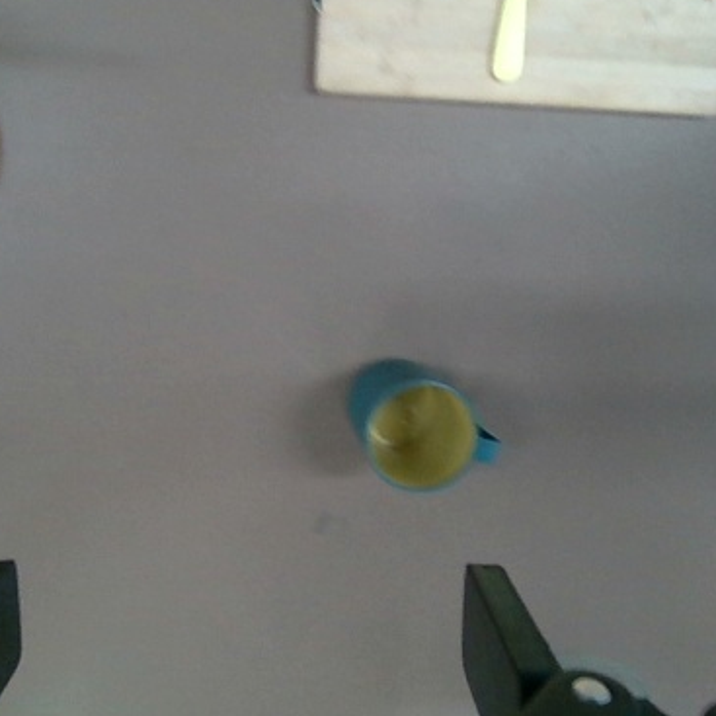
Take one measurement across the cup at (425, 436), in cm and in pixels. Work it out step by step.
Physical size ≈ 11.3 cm
Opposite edges: (382, 361), (452, 483)
Size in pixels = √((452 - 382)² + (483 - 361)²) = 141 px
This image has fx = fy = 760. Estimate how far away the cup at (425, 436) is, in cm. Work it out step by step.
Distance from the camera = focal length · physical size / size in pixels = 760 · 11.3 / 141 = 60.9 cm
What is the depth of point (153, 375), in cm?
61.0
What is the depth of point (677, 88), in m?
0.595
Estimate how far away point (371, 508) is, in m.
0.644
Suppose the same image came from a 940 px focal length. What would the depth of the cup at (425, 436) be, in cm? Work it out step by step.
Distance from the camera = focal length · physical size / size in pixels = 940 · 11.3 / 141 = 75.3 cm
